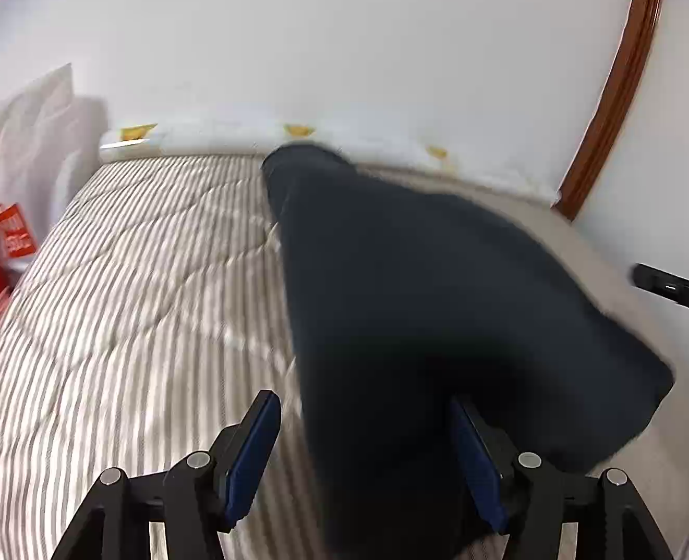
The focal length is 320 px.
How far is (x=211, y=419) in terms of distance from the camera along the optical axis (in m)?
0.143

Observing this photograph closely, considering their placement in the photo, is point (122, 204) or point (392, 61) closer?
point (122, 204)

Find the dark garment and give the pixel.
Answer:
(419, 317)

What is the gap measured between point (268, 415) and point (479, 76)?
0.590m

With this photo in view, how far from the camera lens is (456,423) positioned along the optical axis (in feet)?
0.322

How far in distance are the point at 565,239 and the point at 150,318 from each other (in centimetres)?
66.1

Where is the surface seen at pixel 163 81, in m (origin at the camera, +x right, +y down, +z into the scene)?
(-0.267, -0.297, 0.346)

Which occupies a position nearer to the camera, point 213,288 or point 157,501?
point 157,501

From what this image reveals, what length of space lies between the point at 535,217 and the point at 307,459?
0.609 metres

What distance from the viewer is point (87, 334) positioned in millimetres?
159

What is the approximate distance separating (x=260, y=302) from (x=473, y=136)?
50.4 centimetres

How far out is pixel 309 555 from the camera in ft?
0.334

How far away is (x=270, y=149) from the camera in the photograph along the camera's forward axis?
42.0cm

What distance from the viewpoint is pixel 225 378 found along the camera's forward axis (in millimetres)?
163

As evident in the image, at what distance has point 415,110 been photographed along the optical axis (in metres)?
0.468

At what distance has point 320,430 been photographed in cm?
11.6

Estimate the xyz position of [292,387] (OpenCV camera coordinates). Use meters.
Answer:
(-0.029, 0.060, 0.170)

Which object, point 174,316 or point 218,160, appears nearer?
point 174,316
